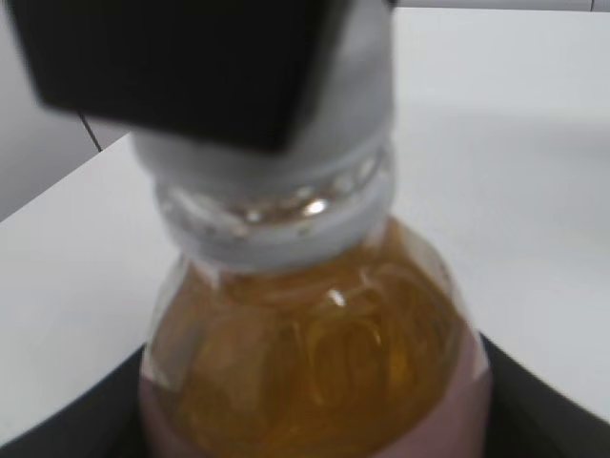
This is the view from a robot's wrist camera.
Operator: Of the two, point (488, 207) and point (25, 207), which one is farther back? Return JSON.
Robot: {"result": "point (25, 207)"}
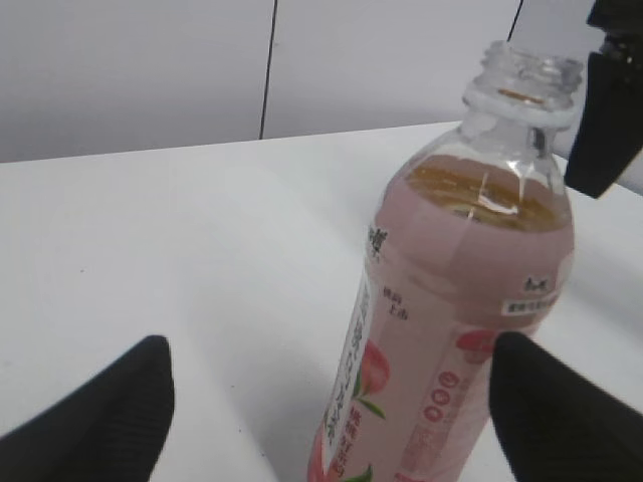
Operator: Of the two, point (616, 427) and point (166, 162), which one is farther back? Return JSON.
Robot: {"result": "point (166, 162)"}
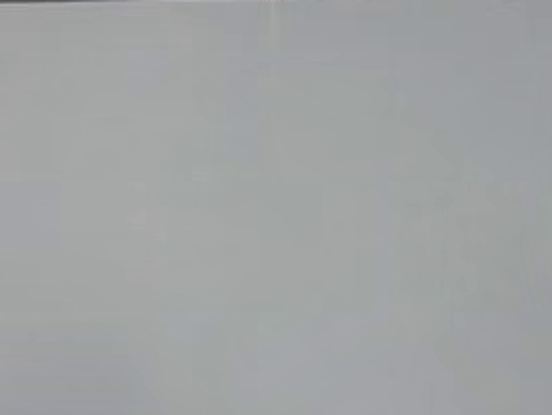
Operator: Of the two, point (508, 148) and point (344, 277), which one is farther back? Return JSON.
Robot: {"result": "point (508, 148)"}
